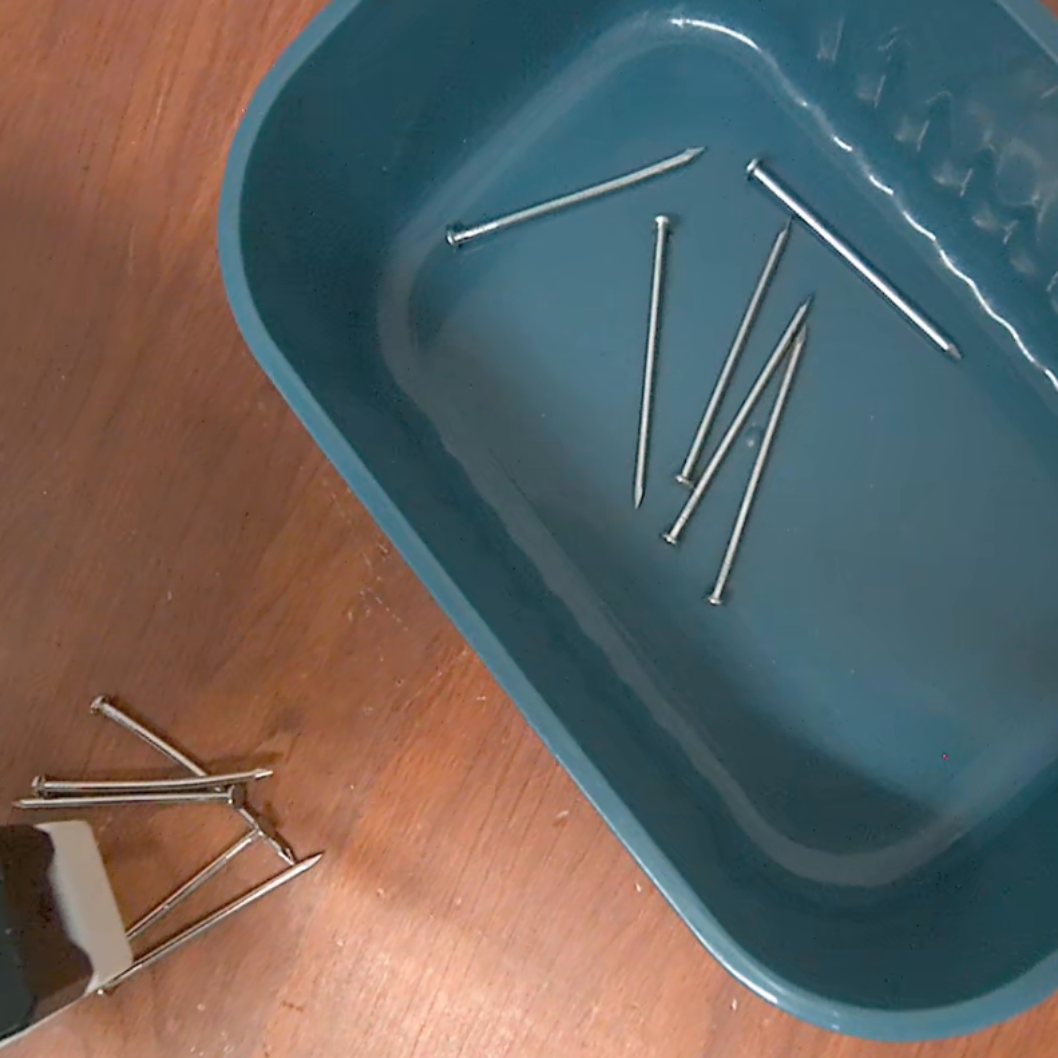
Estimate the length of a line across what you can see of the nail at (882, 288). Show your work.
True size: about 7.4 cm
Edge pixels: (749, 163), (957, 359)
Size in the image = sqrt((957 - 749)^2 + (359 - 163)^2) = 286 px
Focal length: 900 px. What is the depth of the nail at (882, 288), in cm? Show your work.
Distance = focal length * true size / size in the image = 900 * 7.4 / 286 = 23.3 cm
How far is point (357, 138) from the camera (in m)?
0.221
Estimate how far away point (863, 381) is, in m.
0.235
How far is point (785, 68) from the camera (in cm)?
24.3
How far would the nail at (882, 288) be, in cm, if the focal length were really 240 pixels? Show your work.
Distance = focal length * true size / size in the image = 240 * 7.4 / 286 = 6.2 cm
